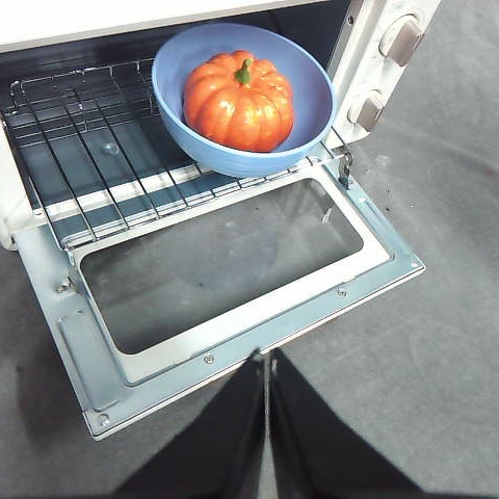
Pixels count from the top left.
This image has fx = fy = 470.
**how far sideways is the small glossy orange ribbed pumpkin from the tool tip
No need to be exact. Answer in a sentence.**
The horizontal offset in the image from the tool tip to the small glossy orange ribbed pumpkin is 2cm left.

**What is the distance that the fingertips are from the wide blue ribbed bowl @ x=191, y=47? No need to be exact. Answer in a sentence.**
The separation between the fingertips and the wide blue ribbed bowl measures 31cm.

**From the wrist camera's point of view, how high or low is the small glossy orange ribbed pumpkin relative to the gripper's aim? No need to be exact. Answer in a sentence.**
Seen from the wrist camera, the small glossy orange ribbed pumpkin sits off the gripper axis vertically, at 5cm up.

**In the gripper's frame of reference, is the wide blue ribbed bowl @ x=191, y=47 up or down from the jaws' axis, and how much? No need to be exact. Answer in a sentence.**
In the gripper's frame, the vertical correction needed to align with the wide blue ribbed bowl @ x=191, y=47 is 9cm up.

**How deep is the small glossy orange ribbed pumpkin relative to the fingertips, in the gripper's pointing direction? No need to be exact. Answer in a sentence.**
Along the gripper's pointing direction, the small glossy orange ribbed pumpkin lies ahead of the fingertips by 25cm.

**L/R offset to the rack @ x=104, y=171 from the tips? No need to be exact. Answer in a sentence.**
The TCP must translate sideways to align with the rack, by 14cm left.

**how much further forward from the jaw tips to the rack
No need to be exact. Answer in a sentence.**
Along the gripper's pointing direction, the rack lies ahead of the fingertips by 31cm.

